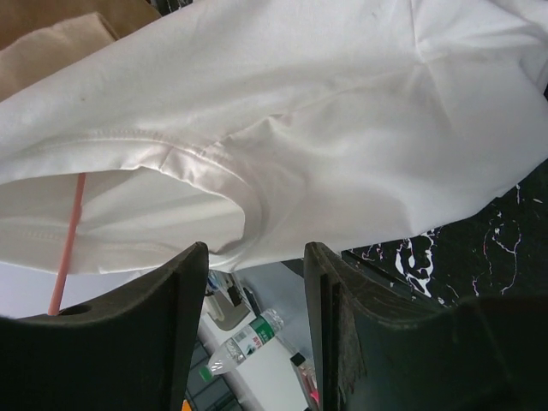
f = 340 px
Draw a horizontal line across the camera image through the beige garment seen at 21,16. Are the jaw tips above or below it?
below
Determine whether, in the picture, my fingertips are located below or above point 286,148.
below
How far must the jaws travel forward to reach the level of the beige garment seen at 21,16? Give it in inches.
approximately 5.0 inches
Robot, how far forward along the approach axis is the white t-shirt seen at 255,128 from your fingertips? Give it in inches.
approximately 2.5 inches
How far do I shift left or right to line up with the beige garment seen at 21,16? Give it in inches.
left 5.3 inches
